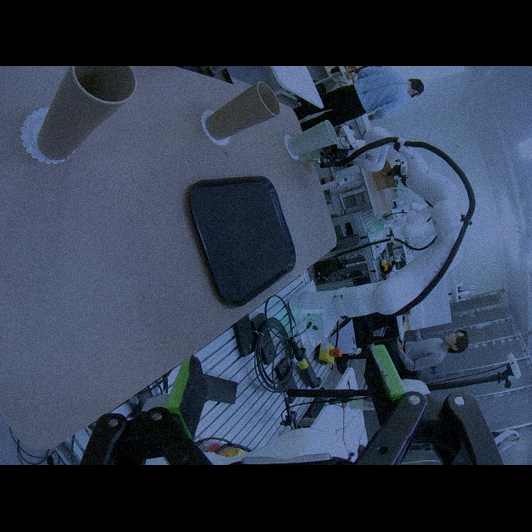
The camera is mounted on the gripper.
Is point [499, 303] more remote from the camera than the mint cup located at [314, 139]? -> Yes
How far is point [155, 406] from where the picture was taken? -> Estimated at 9.8 cm.
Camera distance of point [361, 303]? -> I'd say 100.9 cm.
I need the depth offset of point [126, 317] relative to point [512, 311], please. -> Something like -341.9 cm.
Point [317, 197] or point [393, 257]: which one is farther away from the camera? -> It's point [393, 257].
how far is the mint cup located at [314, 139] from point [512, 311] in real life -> 508.4 cm or so.
